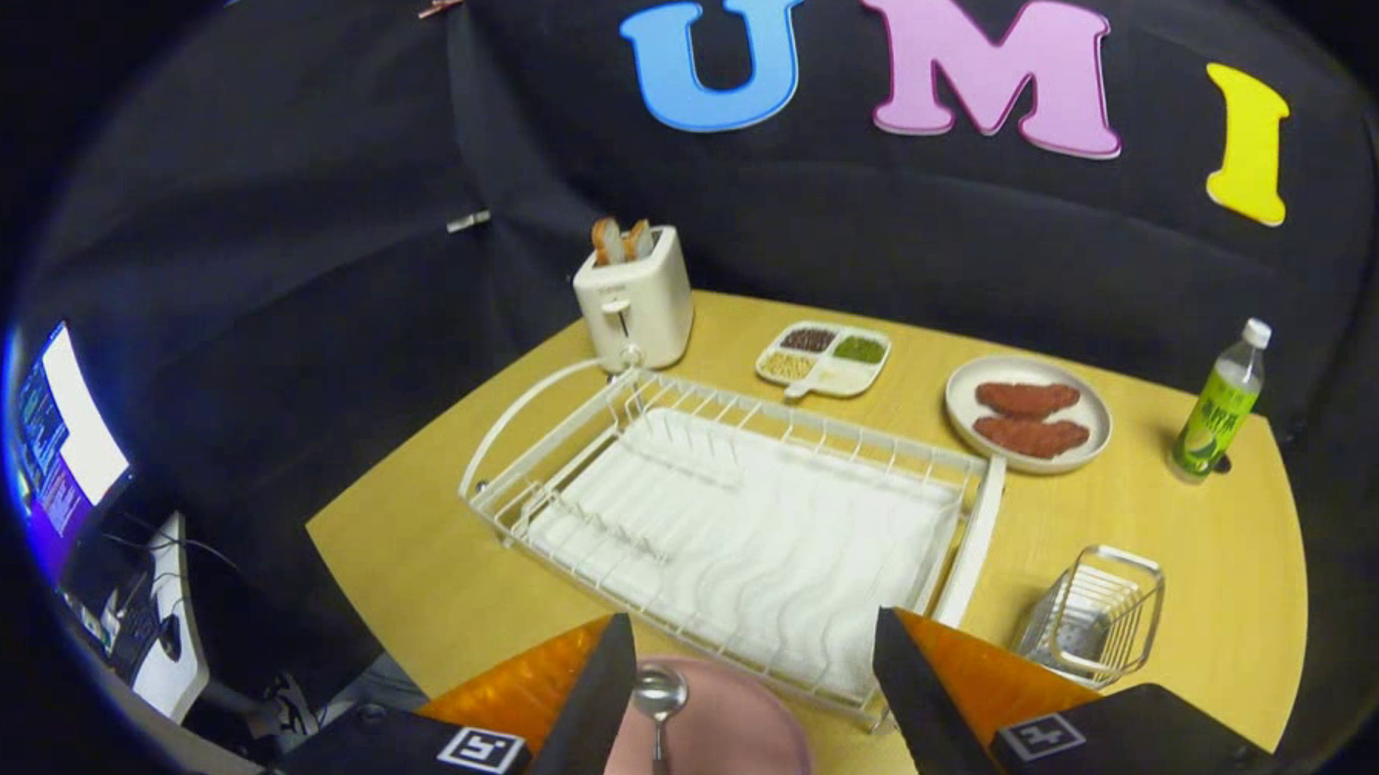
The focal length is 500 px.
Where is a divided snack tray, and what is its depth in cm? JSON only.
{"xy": [825, 358], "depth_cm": 62.3}
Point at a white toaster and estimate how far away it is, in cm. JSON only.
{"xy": [634, 295], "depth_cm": 55.9}
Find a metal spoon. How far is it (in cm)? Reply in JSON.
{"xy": [660, 749], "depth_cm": 25.5}
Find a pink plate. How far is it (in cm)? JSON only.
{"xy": [726, 774], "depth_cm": 24.1}
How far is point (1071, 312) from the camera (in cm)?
64.0
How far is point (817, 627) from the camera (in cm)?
33.1
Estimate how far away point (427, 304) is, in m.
0.847
